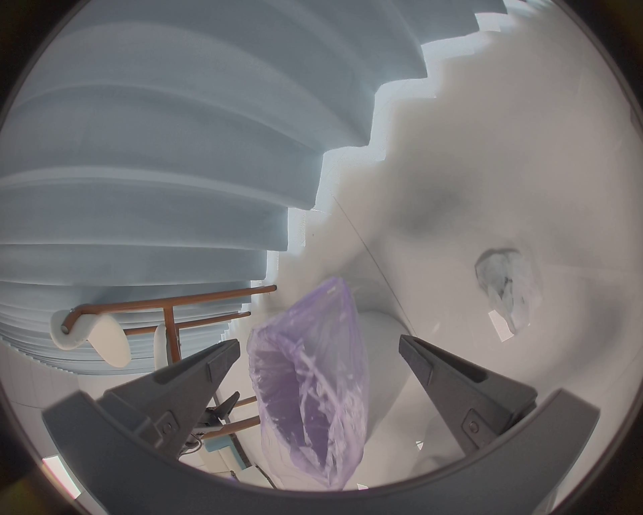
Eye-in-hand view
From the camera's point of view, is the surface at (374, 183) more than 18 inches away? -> No.
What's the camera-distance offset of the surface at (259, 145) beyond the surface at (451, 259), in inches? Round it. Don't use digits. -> Two inches.
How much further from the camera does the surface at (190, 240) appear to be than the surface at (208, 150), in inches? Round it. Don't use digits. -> Four inches.
